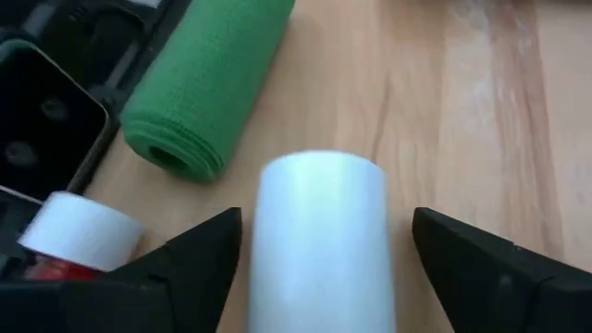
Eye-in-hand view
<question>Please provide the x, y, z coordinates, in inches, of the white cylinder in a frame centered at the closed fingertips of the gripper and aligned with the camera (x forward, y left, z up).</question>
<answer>(-1.3, 0.2, 0.0)</answer>
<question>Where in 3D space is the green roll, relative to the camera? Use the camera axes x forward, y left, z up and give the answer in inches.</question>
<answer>(4.0, 1.2, 1.1)</answer>
